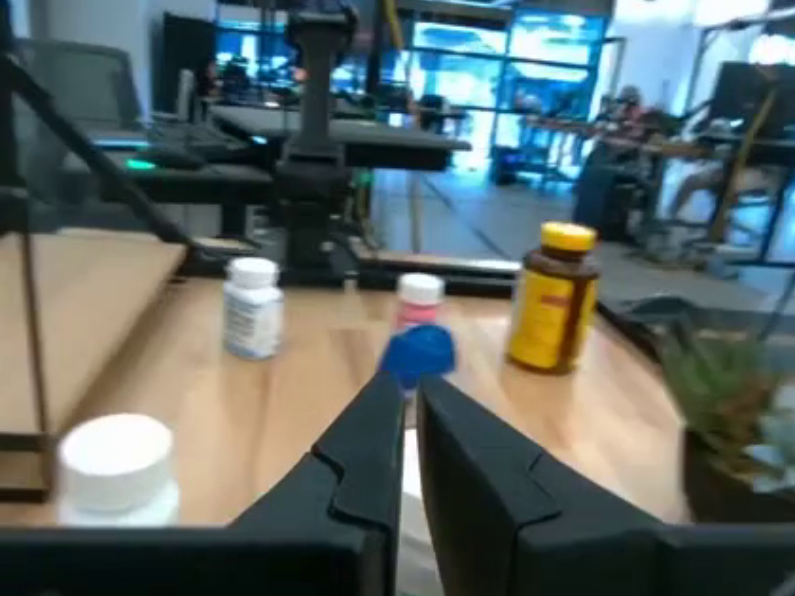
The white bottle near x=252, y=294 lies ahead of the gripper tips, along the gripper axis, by 40.5 cm.
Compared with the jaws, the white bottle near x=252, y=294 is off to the left.
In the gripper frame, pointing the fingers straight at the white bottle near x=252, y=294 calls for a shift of 9.9 cm left and 13.2 cm down.
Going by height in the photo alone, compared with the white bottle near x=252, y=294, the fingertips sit lower.
